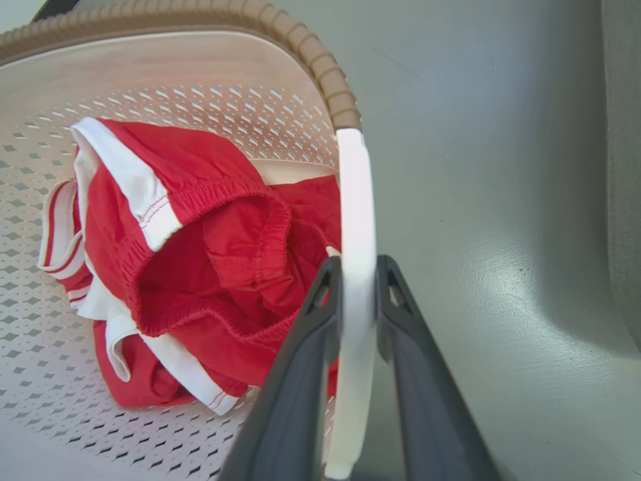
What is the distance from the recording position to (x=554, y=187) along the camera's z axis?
22.6 centimetres

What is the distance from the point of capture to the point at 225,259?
0.192 metres

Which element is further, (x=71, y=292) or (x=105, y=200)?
(x=71, y=292)

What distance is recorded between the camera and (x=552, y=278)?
0.223m

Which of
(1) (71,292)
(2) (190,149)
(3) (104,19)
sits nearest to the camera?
(3) (104,19)

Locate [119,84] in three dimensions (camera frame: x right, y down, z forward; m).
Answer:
(-0.105, -0.082, 0.176)

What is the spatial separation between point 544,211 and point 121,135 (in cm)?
27.2

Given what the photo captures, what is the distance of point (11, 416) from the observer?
0.202 metres

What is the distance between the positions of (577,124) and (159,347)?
33.1 cm

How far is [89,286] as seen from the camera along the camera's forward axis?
263 mm

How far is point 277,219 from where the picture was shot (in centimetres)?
19.7

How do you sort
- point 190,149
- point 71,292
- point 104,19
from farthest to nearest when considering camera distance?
point 71,292 → point 190,149 → point 104,19

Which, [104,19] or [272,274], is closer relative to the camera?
[104,19]

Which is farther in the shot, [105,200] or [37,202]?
[37,202]

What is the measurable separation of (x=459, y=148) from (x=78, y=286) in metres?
0.316

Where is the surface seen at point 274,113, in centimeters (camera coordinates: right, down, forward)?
(-2.5, -7.0, 18.2)

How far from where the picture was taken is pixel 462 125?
9.71 inches

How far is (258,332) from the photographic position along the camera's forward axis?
0.642 feet

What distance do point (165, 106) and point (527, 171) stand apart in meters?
0.246

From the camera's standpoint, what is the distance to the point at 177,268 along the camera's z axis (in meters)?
0.199

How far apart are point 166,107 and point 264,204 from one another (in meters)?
0.077

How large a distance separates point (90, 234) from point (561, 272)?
30.2 centimetres

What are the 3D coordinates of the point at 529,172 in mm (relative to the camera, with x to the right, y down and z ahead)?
(155, -50, 230)
